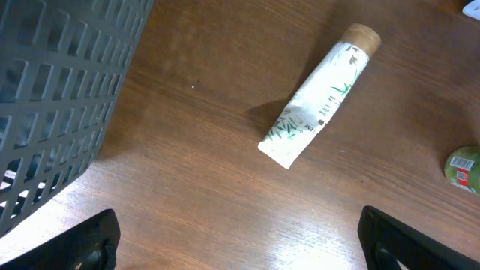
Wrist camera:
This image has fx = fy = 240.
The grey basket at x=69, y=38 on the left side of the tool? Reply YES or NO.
YES
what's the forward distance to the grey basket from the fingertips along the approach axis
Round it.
12 cm
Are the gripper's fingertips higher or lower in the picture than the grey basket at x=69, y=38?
lower
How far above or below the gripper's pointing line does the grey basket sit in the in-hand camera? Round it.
6 cm up
